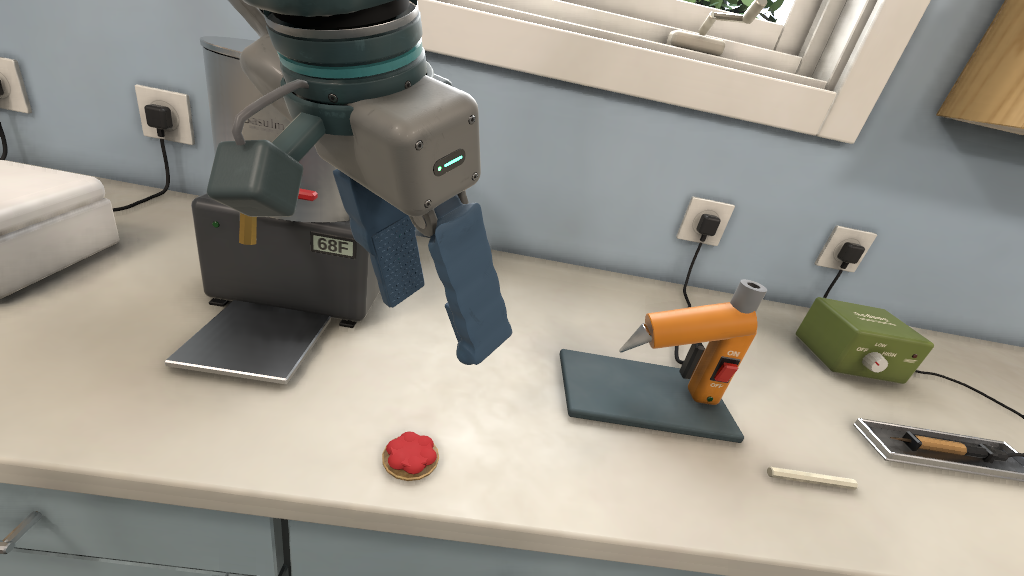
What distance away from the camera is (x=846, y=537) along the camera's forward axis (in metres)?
0.433

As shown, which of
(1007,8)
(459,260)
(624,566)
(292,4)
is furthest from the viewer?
(1007,8)

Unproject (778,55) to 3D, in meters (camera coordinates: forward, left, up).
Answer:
(0.765, -0.457, 0.398)

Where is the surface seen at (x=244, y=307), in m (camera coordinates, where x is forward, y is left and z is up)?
(0.545, 0.327, -0.024)

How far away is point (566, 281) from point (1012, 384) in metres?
0.821

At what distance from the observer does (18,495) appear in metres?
0.405

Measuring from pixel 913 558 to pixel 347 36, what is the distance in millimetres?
625

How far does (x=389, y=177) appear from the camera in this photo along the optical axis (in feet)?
0.636

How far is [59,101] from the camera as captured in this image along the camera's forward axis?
30.02 inches

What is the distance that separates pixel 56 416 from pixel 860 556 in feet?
2.396

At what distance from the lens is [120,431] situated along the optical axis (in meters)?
0.382

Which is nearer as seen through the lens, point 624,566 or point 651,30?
point 624,566

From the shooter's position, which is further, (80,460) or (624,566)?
(624,566)

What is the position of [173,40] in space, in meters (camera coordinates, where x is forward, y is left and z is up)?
(0.718, 0.544, 0.398)

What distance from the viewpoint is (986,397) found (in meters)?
0.739

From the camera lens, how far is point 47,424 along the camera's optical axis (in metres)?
0.374

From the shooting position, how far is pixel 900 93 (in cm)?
74.6

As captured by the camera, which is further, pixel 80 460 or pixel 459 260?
pixel 80 460

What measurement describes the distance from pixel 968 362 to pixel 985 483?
43.1 cm

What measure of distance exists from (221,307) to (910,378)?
1053mm

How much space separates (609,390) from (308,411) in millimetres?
335

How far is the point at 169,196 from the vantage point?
2.640ft

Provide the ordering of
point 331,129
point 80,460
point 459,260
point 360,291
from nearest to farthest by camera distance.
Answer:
point 331,129
point 459,260
point 80,460
point 360,291
